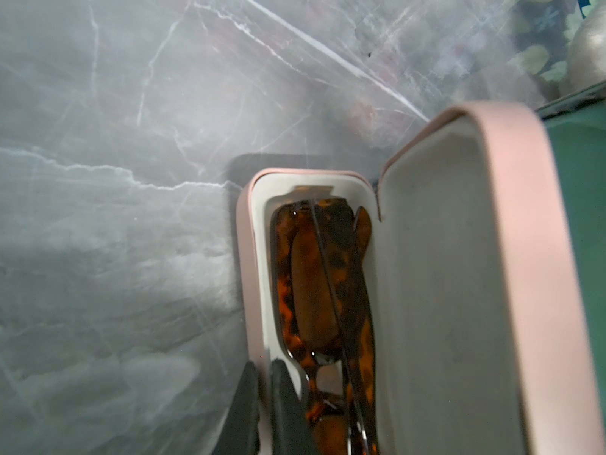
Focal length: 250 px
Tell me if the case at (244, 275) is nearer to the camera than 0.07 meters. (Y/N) N
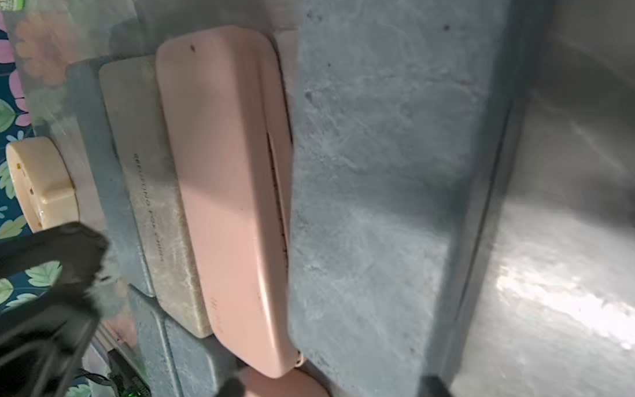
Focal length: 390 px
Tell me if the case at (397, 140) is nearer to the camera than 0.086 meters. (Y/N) N
